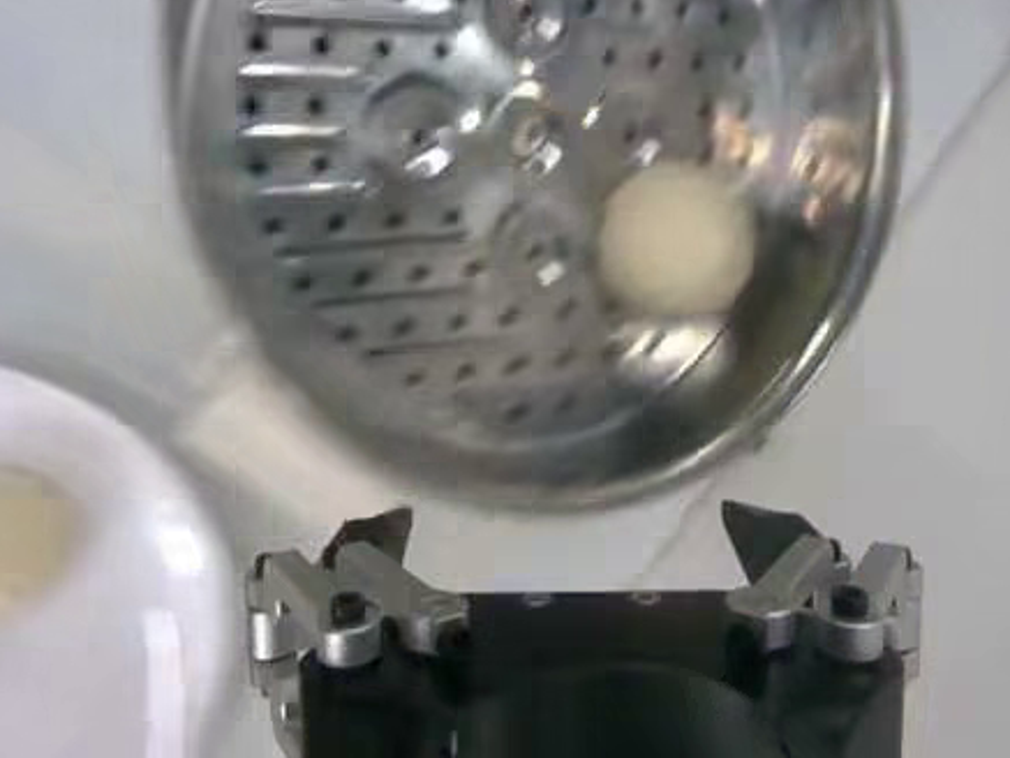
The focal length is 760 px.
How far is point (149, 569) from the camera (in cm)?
43.0
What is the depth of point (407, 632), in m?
0.149
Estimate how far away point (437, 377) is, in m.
0.344
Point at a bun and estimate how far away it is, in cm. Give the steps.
Pixel: (676, 239)
Edge pixels: (599, 239), (754, 239)
Apparent size = 754 − 599 = 155 px
Physical size ≈ 7.0 cm
Distance = focal length × physical size / apparent size = 760 × 7.0 / 155 = 34.3 cm
